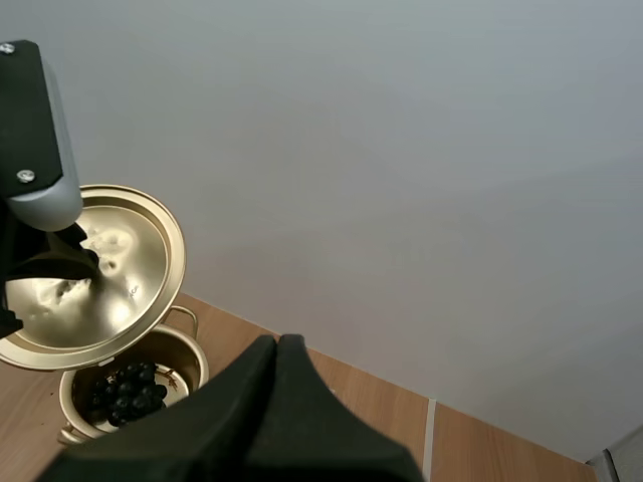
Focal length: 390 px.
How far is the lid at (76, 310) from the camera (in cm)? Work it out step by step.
True span ≈ 16.6 cm
Opposite edges: (31, 369), (160, 203)
Span in pixels = √((160 − 31)² + (369 − 203)²) = 210 px
Distance = focal length × true span / span in pixels = 390 × 16.6 / 210 = 30.8 cm
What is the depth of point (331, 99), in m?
0.428
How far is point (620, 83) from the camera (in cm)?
34.3
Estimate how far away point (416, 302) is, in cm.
54.5
